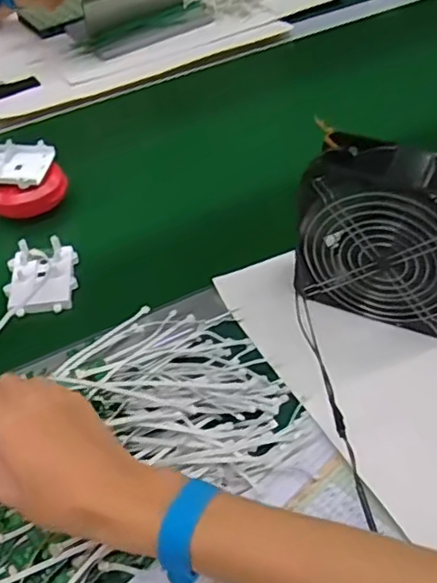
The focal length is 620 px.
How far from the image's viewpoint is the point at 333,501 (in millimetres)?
451

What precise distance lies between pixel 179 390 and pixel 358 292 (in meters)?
0.184

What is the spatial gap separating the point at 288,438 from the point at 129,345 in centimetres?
17.3

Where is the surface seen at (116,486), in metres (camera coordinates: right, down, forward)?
(-0.060, 0.115, 0.351)

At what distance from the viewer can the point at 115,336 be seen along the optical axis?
1.832 ft

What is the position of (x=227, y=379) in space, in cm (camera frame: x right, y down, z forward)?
(0.7, 7.6, 51.4)

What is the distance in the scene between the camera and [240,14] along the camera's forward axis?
1006 mm

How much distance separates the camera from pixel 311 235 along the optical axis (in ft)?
1.783

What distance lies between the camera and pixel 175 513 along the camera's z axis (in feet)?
1.119

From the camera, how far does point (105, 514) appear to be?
34.5 centimetres

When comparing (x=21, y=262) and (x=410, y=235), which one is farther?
(x=21, y=262)

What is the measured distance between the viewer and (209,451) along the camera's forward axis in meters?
0.453

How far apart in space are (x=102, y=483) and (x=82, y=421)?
4.2cm

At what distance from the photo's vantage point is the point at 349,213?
0.505m

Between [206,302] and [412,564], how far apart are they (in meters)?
0.370

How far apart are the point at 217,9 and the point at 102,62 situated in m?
0.216

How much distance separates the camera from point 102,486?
35.0 cm

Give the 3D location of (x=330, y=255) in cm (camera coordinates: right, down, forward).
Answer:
(9.6, -2.9, 54.6)

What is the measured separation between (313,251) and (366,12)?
2.029 feet
